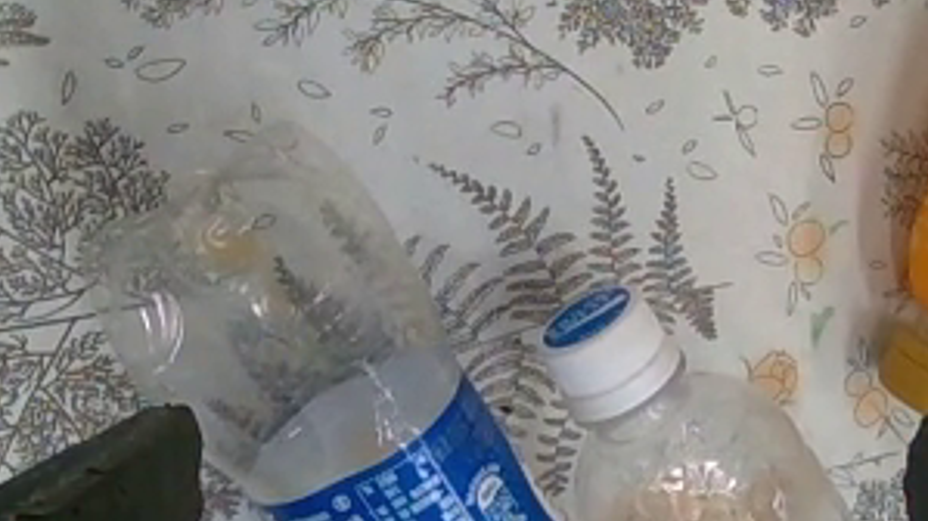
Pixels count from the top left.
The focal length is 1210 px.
<question>From this vantage point, how far off is the white cap @ x=606, y=345? In centimeters, please.</question>
<answer>about 28.8 cm</answer>
<question>Let's figure out how wide the white cap @ x=606, y=345 is. In centimeters, please.</question>
<answer>about 2.9 cm</answer>
<question>Estimate how far from the lens the blue-labelled bottle @ x=262, y=299 is. In centimeters, please.</question>
<answer>about 29.5 cm</answer>
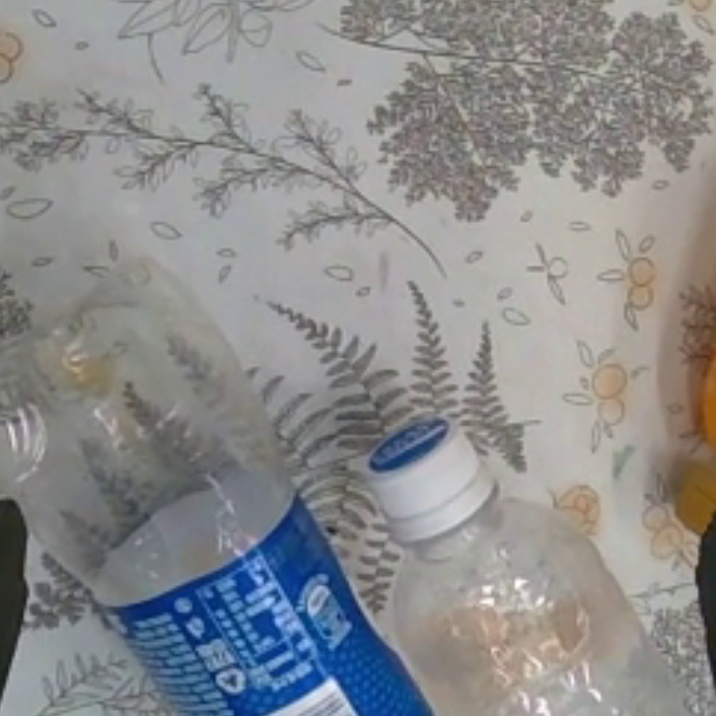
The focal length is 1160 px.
<question>From this vantage point, how far off is the blue-labelled bottle @ x=122, y=433? In centimeters, please.</question>
<answer>about 30.2 cm</answer>
<question>Estimate how far from the lens the white cap is. In centimeters, please.</question>
<answer>about 30.0 cm</answer>
